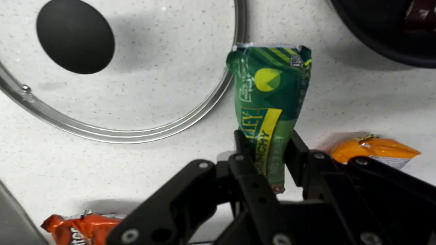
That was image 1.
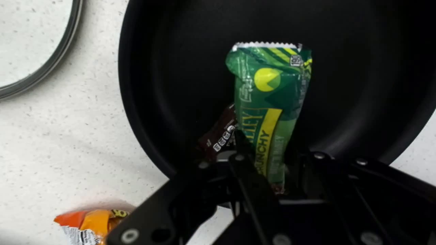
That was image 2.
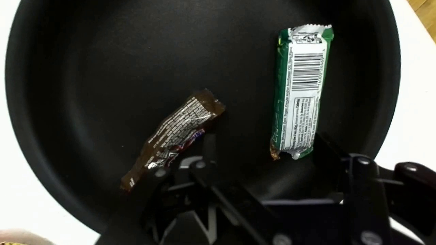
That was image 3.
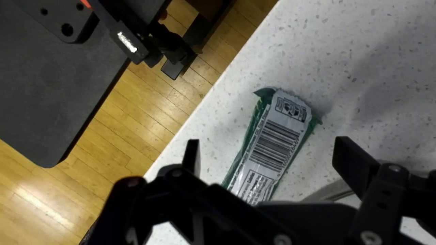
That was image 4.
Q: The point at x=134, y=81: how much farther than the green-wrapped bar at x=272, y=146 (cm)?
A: approx. 93.7 cm
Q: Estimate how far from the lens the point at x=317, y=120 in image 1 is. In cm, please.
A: approx. 31.6 cm
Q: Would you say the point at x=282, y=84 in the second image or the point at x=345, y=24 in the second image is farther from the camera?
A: the point at x=345, y=24 in the second image
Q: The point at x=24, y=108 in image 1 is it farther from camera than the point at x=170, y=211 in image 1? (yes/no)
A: yes
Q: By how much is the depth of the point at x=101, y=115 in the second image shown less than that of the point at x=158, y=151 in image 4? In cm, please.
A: 90.6 cm
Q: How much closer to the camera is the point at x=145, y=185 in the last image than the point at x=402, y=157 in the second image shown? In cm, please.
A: 22.1 cm
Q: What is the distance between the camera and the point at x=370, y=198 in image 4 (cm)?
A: approx. 8.7 cm
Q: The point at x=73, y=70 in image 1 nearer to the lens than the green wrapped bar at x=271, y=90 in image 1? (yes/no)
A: no
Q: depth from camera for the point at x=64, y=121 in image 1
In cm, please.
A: approx. 30.7 cm
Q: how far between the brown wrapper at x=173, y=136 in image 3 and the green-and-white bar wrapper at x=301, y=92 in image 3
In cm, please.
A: approx. 11.3 cm
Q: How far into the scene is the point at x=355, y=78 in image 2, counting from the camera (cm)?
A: approx. 26.5 cm
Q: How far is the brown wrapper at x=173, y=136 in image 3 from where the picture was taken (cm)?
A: approx. 20.2 cm
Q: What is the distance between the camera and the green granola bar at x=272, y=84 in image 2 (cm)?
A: approx. 12.8 cm
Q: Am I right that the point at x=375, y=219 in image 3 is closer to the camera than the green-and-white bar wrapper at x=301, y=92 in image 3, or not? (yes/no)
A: yes
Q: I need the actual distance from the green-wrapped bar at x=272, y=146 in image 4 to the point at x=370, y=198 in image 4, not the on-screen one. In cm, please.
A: approx. 8.9 cm
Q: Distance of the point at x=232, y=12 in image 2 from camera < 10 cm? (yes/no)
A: no
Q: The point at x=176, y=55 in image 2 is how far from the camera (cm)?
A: approx. 24.2 cm
